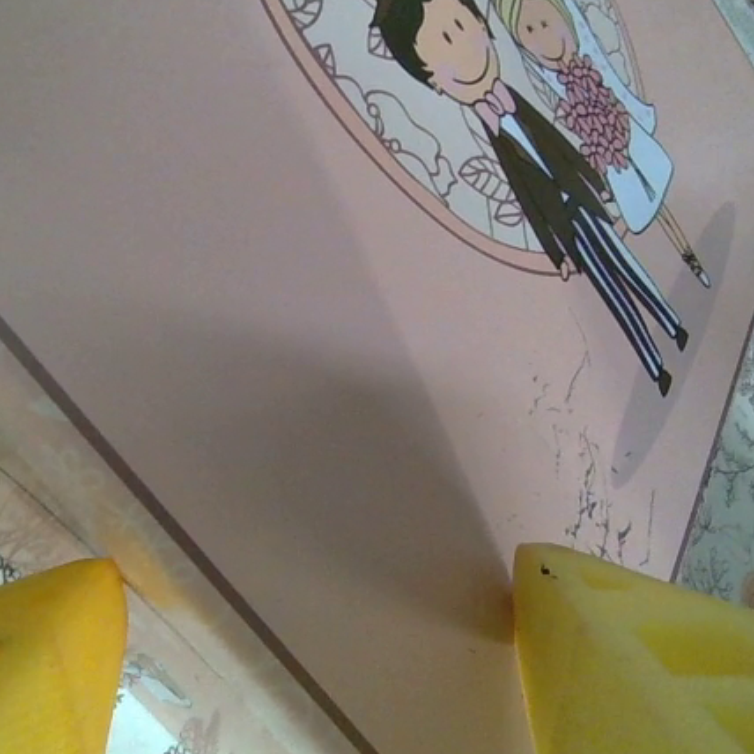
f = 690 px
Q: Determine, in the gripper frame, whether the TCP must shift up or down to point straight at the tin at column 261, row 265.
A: up
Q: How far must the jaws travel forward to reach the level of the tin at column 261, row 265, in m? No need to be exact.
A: 0.01 meters
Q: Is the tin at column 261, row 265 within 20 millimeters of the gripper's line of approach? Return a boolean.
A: false
